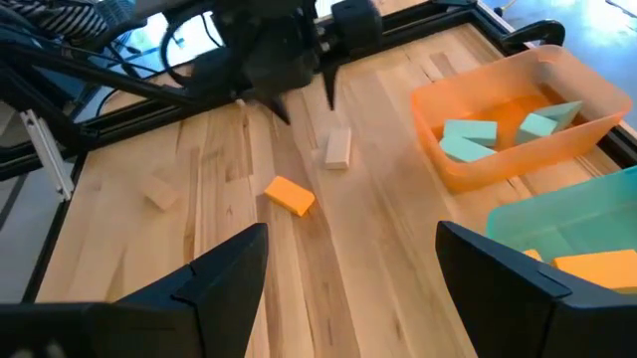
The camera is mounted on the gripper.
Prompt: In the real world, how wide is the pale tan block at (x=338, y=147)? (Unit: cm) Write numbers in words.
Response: Three centimetres.

